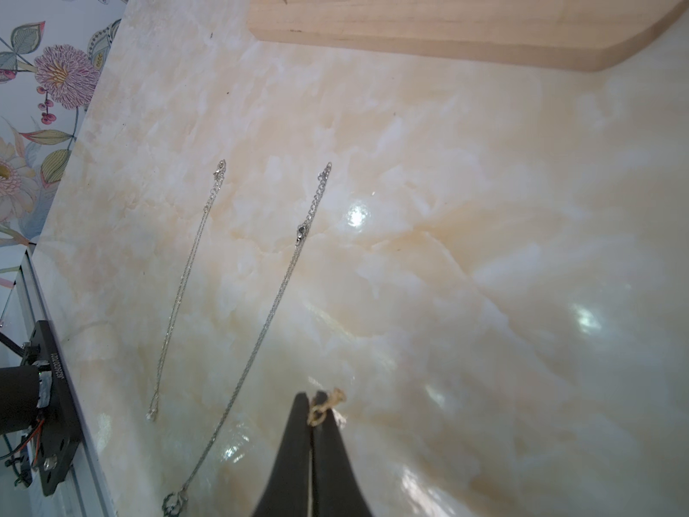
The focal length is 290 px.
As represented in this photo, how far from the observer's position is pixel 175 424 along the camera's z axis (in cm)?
19.9

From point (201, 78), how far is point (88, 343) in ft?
0.936

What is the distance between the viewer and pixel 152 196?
0.268 meters

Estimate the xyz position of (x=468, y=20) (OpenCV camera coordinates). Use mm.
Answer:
(54, -100, 133)

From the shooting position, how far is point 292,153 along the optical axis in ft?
0.614

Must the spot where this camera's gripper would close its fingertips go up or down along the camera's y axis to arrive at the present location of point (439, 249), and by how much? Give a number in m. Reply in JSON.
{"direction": "up", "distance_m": 0.052}

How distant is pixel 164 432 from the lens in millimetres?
203

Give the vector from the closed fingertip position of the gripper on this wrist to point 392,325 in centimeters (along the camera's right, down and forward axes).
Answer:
(3.2, -1.9, 4.4)

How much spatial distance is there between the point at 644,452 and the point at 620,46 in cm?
12.2

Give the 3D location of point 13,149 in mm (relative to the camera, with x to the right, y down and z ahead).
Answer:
(-541, -166, 402)

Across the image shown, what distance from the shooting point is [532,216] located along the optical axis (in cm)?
12.2

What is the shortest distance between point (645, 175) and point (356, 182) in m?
0.109

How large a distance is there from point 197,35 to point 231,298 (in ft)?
0.883

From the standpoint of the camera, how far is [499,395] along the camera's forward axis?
4.66 inches

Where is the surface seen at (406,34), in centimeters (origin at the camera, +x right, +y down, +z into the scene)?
(3.1, -10.7, 14.8)

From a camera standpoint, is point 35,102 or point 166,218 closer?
point 166,218

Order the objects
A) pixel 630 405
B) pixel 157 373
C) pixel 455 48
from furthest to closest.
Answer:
pixel 157 373
pixel 455 48
pixel 630 405

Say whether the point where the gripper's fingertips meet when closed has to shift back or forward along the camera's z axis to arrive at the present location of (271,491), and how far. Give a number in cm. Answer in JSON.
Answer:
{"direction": "back", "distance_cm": 3.6}

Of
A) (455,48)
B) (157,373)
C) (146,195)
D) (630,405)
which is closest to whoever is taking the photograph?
(630,405)

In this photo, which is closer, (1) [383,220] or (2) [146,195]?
(1) [383,220]

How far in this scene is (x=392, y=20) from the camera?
0.153 m

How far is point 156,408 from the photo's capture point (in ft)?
0.695

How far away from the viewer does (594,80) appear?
12.0 centimetres

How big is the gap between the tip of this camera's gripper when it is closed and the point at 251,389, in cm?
9.3

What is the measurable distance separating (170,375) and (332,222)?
0.555 feet

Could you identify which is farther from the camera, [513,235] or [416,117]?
[416,117]

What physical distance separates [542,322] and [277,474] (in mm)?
103
